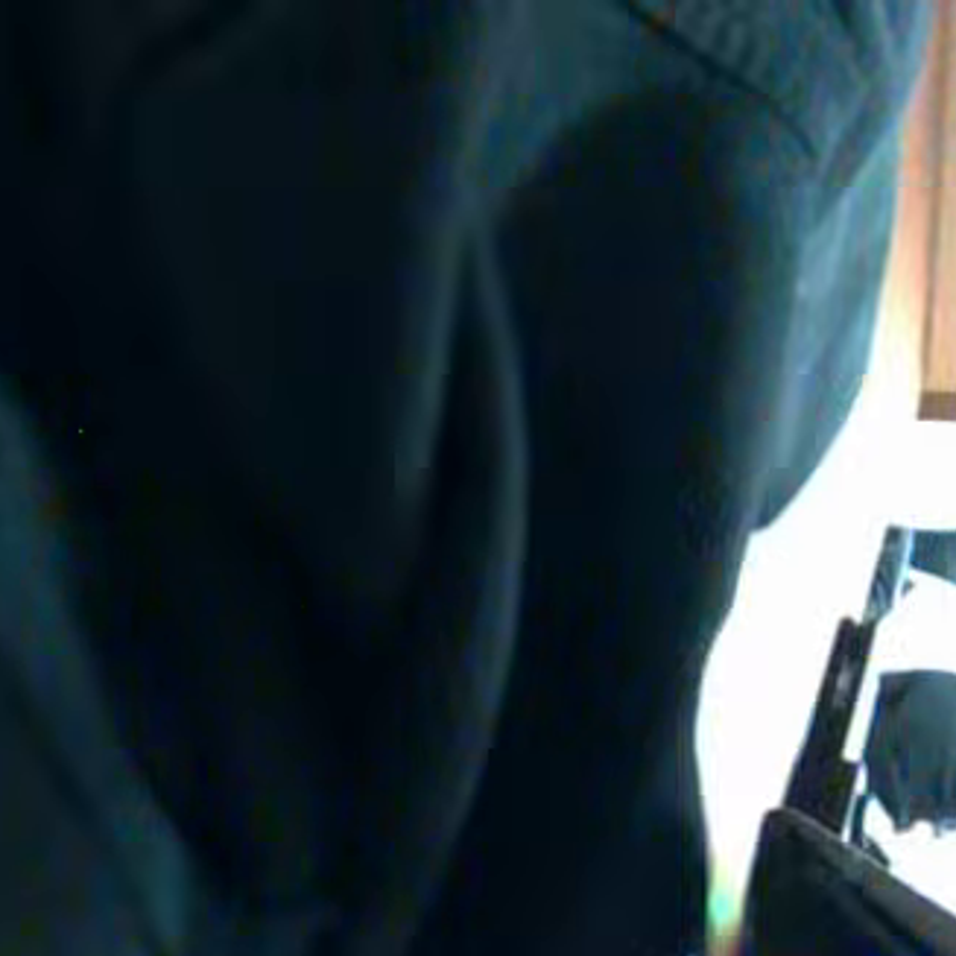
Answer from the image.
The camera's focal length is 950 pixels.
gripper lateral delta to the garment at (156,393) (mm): left 21
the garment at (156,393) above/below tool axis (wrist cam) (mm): up 45
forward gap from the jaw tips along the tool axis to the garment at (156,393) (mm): 12
